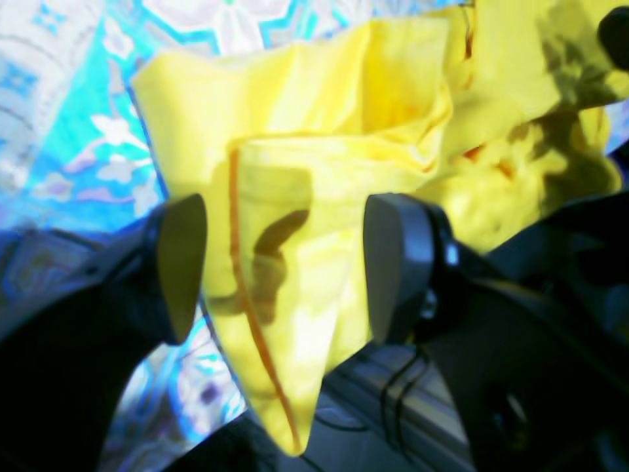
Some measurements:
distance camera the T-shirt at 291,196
0.191 meters
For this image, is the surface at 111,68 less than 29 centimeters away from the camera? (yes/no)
yes
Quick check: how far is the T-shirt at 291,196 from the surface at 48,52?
0.122 meters
